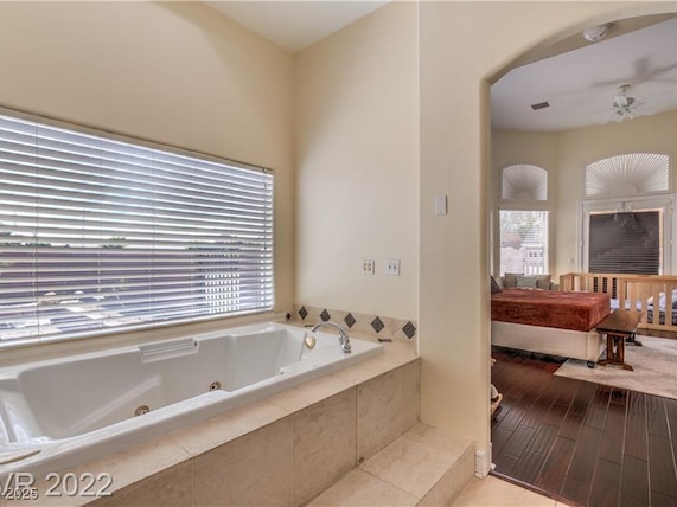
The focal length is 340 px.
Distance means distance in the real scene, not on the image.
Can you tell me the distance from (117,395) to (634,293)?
6.74 metres

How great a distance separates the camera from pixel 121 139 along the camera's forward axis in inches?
85.9

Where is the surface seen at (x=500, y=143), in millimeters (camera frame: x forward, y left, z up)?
(6670, -3224, 2170)

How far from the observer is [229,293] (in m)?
2.80

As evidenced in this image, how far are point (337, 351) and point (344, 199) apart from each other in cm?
124

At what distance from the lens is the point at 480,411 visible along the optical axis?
6.29 feet

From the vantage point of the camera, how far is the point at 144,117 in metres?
2.27

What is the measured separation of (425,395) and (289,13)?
2.93m

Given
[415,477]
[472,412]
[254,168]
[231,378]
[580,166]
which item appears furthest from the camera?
[580,166]

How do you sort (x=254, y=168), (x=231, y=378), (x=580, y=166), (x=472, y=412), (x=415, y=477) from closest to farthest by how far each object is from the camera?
(x=415, y=477), (x=472, y=412), (x=231, y=378), (x=254, y=168), (x=580, y=166)

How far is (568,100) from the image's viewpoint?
16.6 feet

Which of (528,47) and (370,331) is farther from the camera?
(370,331)

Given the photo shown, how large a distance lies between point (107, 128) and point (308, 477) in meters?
2.23

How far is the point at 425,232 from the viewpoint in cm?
212

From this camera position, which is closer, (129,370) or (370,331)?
(129,370)

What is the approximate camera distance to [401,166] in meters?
2.42

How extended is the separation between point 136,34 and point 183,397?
2.34m

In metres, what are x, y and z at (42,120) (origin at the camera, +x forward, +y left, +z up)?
(1.91, 1.60, 0.72)

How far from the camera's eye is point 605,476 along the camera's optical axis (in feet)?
6.00

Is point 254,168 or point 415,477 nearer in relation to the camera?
point 415,477

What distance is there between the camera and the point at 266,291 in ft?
9.98

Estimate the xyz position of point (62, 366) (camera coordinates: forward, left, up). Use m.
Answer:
(1.83, 1.43, -0.59)

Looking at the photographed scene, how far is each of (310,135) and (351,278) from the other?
4.36 ft
